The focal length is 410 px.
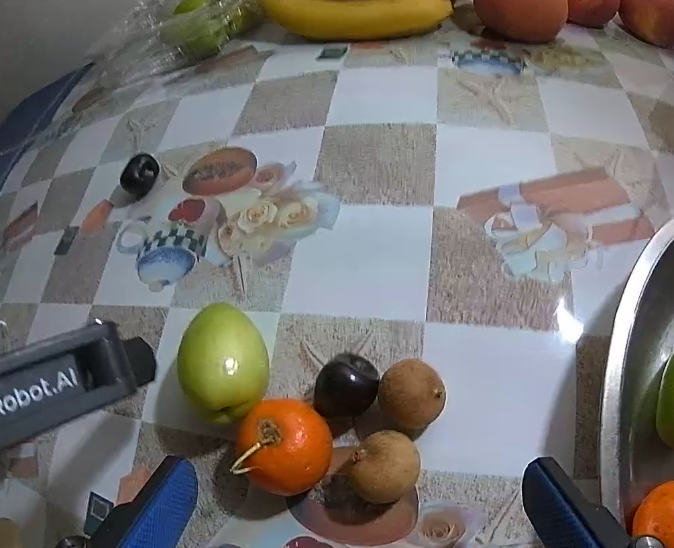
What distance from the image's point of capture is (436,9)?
26.5cm

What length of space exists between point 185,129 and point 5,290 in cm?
20.6

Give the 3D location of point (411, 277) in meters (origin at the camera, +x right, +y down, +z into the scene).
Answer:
(0.034, 0.001, 0.186)

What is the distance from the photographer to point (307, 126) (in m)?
0.25

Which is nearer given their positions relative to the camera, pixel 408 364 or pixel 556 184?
pixel 408 364

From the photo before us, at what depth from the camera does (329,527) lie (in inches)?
5.53

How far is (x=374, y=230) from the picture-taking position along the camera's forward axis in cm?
20.2

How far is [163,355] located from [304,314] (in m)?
0.08

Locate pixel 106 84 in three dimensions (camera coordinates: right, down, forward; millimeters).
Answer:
(-270, -237, 399)

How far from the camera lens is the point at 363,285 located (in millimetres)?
189

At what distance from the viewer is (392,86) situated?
0.833ft

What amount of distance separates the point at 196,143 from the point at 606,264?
26.6cm

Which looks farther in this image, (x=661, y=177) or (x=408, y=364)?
(x=661, y=177)

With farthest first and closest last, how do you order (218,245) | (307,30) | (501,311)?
(307,30)
(218,245)
(501,311)

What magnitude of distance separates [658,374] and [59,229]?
0.40 m

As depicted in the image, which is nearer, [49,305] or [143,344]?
[143,344]

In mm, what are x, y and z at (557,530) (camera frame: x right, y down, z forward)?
(54, 60, 75)

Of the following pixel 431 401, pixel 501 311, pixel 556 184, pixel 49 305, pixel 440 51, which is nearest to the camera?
pixel 431 401

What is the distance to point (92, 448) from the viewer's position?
18.1 cm

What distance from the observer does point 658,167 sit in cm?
18.4

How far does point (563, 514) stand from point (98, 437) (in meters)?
0.22

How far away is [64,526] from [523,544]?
0.23m

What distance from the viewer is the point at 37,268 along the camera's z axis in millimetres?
267
